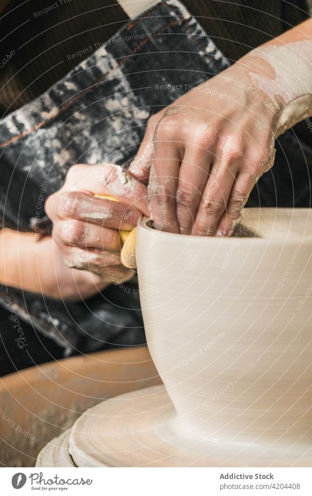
Query: Taking 49 centimetres as the threshold, is the yellow sponge beyond it from the camera?
Result: yes
Query: Kindly provide the distance between the spot at (190, 364) and the spot at (102, 8). I need it in cm.
Result: approximately 39 centimetres
Query: Tell me if the spot at (305, 354) is farther away than the spot at (102, 8).
Result: no
